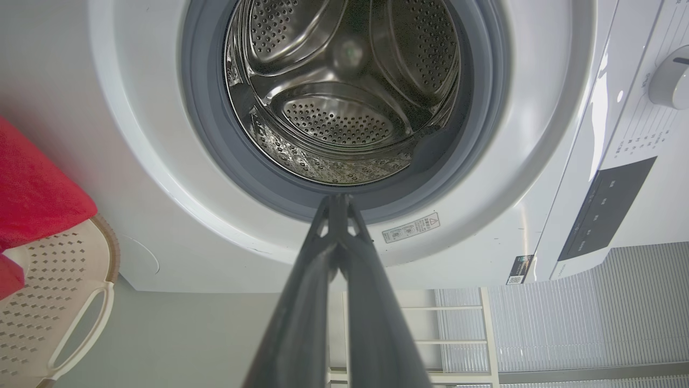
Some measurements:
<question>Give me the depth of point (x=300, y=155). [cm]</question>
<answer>Approximately 69.4 cm</answer>
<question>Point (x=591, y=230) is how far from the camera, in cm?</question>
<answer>Approximately 35.0 cm</answer>
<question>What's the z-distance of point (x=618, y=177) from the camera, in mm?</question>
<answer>Approximately 304 mm</answer>
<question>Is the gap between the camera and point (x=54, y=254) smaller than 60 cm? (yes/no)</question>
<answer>Yes</answer>
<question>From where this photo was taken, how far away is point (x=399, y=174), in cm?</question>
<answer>Approximately 39.5 cm</answer>
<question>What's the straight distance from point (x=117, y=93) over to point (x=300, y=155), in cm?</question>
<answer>Approximately 42.9 cm</answer>
